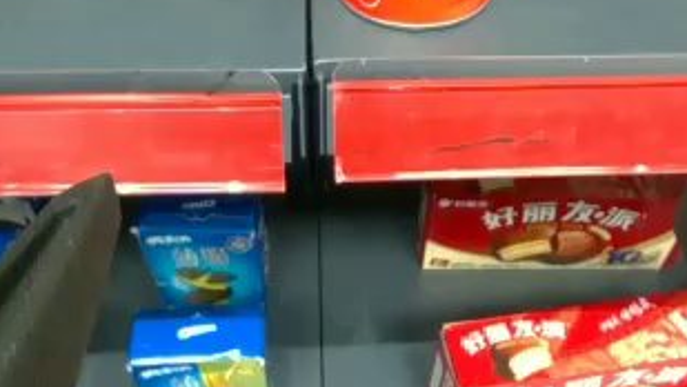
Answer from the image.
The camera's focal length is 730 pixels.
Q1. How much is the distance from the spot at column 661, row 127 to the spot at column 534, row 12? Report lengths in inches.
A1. 2.8 in

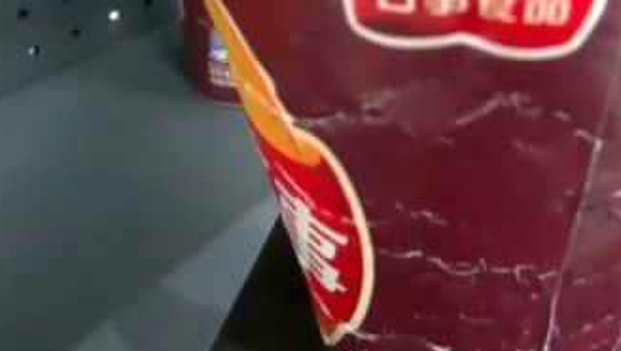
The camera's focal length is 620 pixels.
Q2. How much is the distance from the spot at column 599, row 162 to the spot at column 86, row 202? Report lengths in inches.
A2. 12.1 in

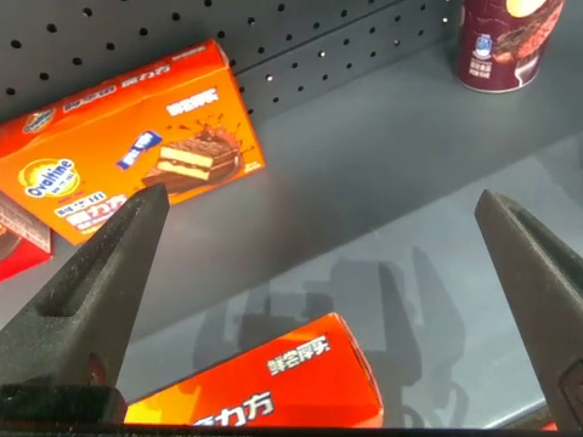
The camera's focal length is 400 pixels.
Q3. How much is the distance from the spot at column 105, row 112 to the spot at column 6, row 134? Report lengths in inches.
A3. 2.7 in

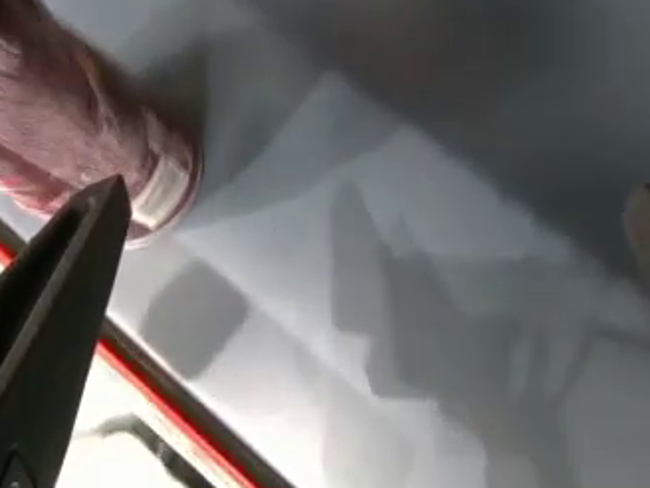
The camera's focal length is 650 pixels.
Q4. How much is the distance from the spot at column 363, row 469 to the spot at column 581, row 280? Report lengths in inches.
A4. 4.6 in

